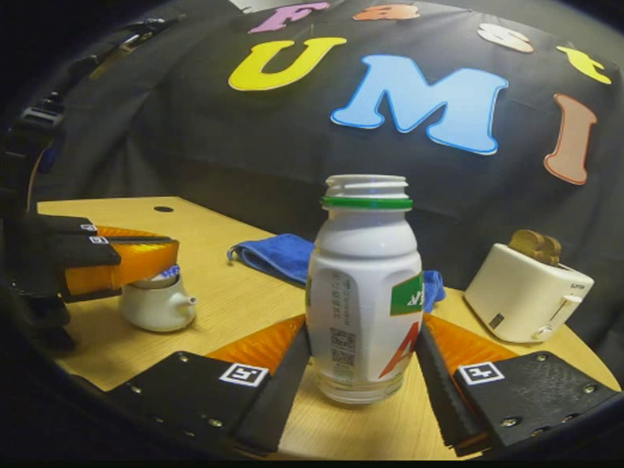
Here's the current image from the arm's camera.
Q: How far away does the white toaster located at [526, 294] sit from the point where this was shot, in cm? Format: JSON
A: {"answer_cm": 23.6}
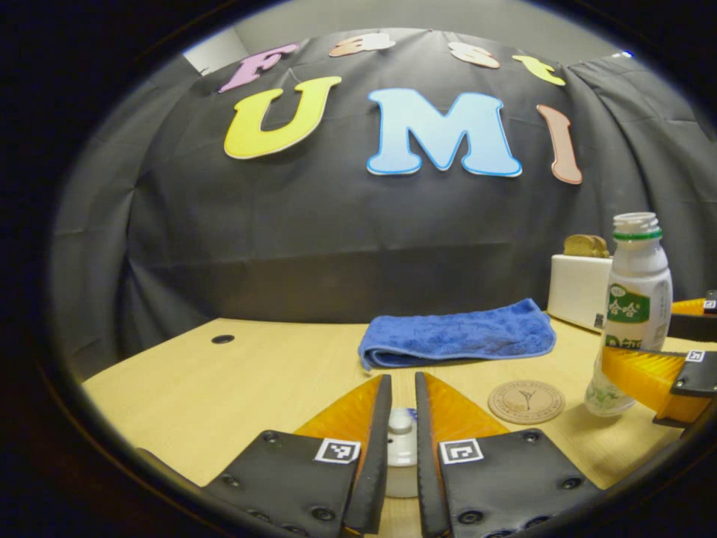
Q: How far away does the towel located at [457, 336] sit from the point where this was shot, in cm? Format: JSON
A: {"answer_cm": 35.2}
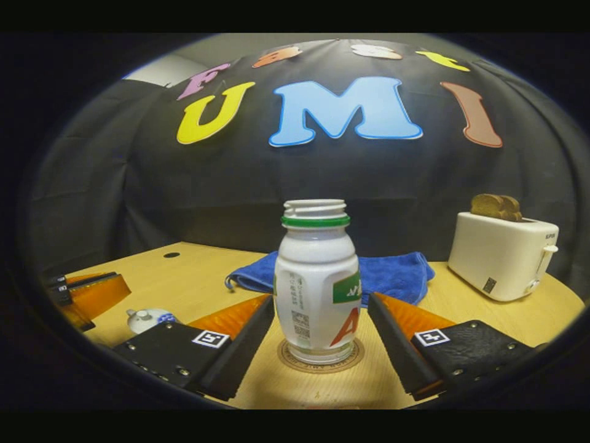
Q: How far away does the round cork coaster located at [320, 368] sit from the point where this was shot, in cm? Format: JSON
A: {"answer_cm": 12.9}
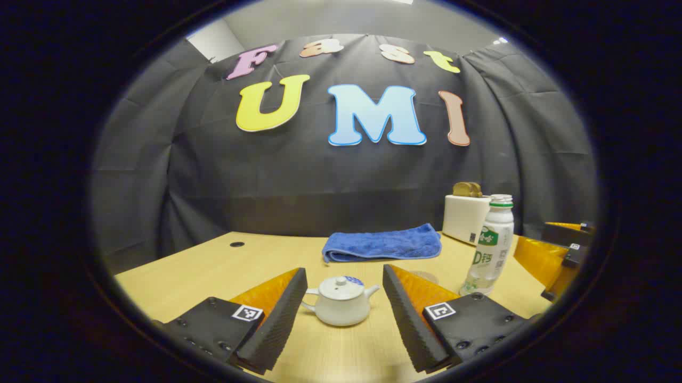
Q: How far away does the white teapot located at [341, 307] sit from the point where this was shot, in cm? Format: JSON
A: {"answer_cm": 16.9}
